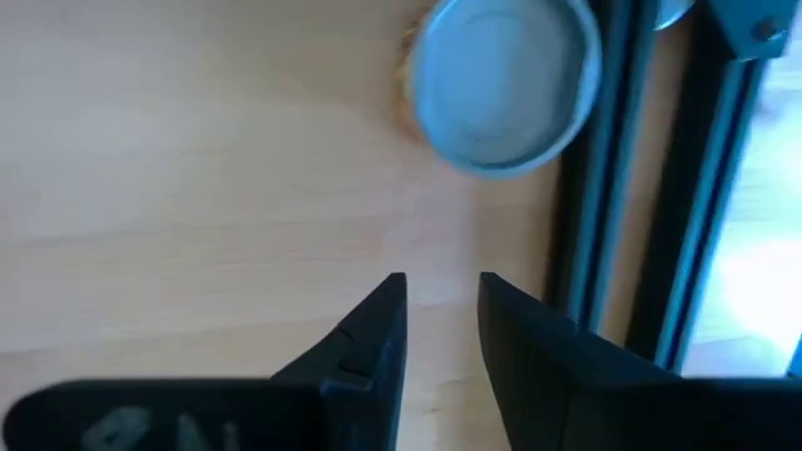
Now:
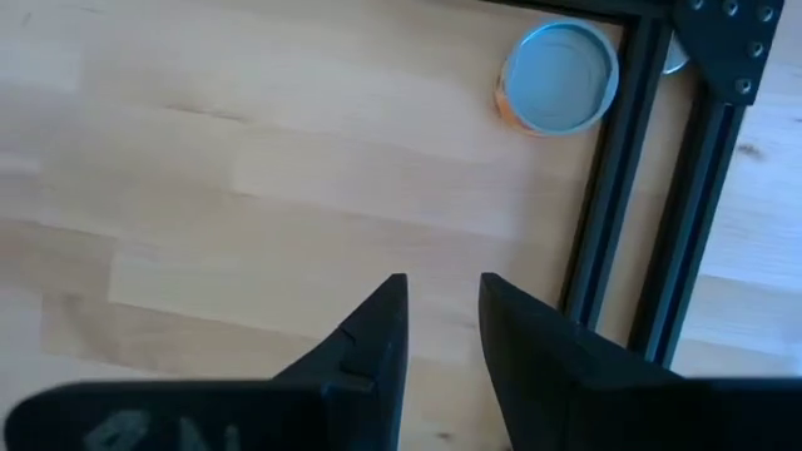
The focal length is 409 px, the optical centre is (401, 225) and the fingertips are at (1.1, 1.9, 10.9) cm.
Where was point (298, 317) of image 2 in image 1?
out of view
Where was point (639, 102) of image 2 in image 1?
[625, 84]
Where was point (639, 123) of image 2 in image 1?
[627, 115]
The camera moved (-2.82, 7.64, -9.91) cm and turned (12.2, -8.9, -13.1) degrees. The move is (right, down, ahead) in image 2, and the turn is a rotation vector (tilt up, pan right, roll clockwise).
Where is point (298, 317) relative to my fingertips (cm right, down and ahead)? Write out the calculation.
Match in image 1: out of view, so can't triangulate
Depth ~ 29.0 cm
Right of the camera = (x - centre x) * depth / focal length = (298 - 401) * 29.0 / 409 = -7.3 cm
Down from the camera = (y - centre y) * depth / focal length = (317 - 225) * 29.0 / 409 = 6.5 cm
Offset = (right, down, depth) - fingertips = (-7.3, 6.5, 29.0) - (1.1, 1.9, 10.9) = (-8.4, 4.6, 18.1) cm
Would closing now pinch that exact spot? no
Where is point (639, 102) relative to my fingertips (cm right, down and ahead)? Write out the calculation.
Match in image 1: (625, 84)
Lens distortion: small
Without the rotation = (625, 84) rotated by (-12.2, 8.9, 13.1) degrees = (724, 230)
Parallax in y = 230 - 102 = 128 px
Pixels from centre = 230 - 225 = 5 px
Depth = (focal length * move down - pixels from centre * move ahead) / parallax = (409 * 7.64 - 5 * (-9.91)) / 128 = (3124.76 - (-49.55)) / 128 = 3174.31 / 128 = 24.8 cm
Right of the camera ~ 14.6 cm
Down from the camera ~ -7.6 cm
Offset = (right, down, depth) - fingertips = (14.6, -7.6, 24.8) - (1.1, 1.9, 10.9) = (13.5, -9.5, 13.9) cm
Would closing now pinch that exact spot? no
